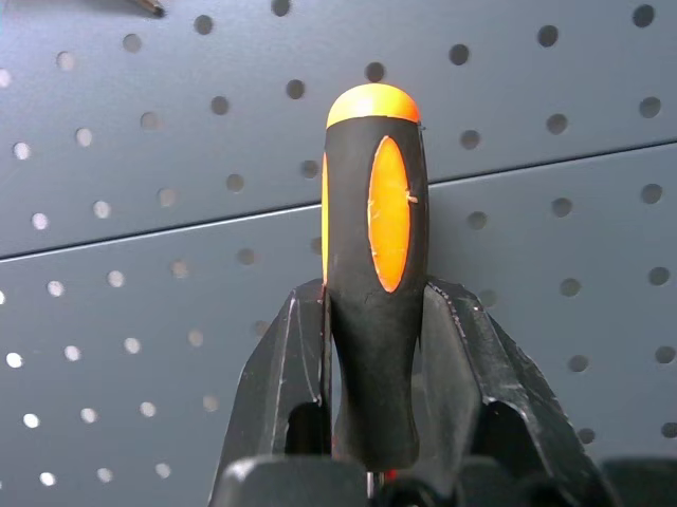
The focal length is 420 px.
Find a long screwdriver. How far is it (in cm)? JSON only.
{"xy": [376, 255], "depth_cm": 8.6}
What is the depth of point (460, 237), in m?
0.129
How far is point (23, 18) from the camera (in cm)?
13.2
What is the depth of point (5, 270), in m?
0.148
